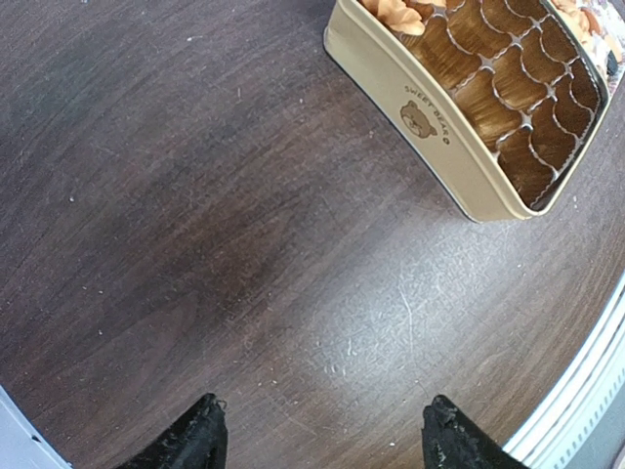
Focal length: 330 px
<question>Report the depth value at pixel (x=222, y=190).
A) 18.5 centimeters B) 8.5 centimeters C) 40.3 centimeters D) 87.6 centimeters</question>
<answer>A</answer>
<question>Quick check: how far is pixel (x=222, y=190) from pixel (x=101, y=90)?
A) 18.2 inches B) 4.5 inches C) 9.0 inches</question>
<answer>B</answer>
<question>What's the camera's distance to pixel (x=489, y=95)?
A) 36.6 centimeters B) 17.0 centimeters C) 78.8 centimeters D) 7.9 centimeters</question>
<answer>B</answer>
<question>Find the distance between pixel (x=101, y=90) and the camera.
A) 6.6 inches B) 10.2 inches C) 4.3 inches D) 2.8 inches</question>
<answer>A</answer>
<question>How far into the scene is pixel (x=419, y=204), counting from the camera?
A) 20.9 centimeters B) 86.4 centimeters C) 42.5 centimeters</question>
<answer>A</answer>
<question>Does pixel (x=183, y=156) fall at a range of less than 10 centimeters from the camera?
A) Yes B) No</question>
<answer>B</answer>
